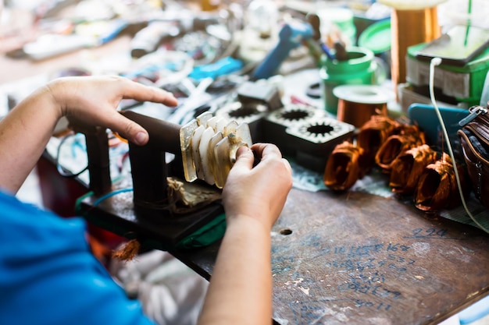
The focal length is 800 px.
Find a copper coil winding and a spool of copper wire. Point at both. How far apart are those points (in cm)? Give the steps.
Copper coil winding: pixel (439, 186), depth ≈ 124.0 cm
Spool of copper wire: pixel (361, 103), depth ≈ 145.5 cm
Offset in the image plane ≈ 17.1 cm
Depth offset = 145.5 − 124.0 = 21.5 cm
Straight-line distance = √(offset in the image plane² + depth offset²) = √(17.1² + 21.5²) = 27.5 cm
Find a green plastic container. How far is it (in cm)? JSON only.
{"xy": [348, 74], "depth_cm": 157.7}
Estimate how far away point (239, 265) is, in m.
0.971
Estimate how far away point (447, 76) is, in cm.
139.8
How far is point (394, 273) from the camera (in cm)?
113.3
